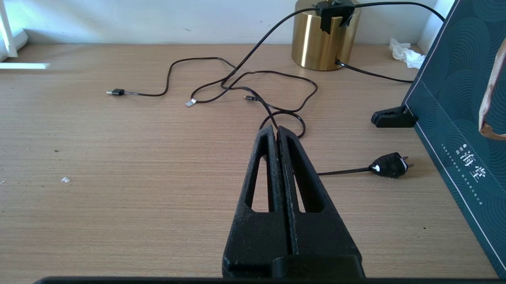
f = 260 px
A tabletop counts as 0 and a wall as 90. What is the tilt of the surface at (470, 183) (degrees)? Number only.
90
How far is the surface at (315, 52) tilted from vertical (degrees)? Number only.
1
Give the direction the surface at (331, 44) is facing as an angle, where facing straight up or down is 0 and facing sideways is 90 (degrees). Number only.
89
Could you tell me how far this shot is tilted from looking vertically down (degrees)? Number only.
42
